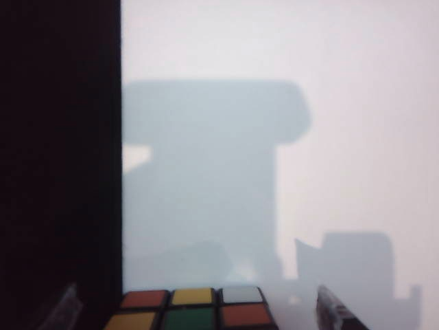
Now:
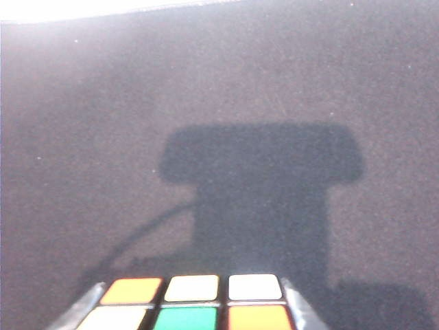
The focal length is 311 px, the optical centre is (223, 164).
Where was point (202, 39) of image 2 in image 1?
out of view
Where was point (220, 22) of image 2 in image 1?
out of view
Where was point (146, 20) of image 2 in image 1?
out of view
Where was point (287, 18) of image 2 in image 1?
out of view
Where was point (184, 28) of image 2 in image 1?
out of view
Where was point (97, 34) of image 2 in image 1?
out of view
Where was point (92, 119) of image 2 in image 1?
out of view
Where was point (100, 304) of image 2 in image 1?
on the gripper
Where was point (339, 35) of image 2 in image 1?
out of view
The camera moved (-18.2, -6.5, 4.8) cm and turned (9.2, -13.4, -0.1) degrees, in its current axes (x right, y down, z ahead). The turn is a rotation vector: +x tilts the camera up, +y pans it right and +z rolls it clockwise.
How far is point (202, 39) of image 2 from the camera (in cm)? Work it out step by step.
In image 1: out of view, so can't triangulate
Depth by eye ≈ 14.6 cm
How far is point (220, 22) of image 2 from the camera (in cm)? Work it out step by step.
In image 1: out of view, so can't triangulate
Depth by eye ≈ 14.7 cm
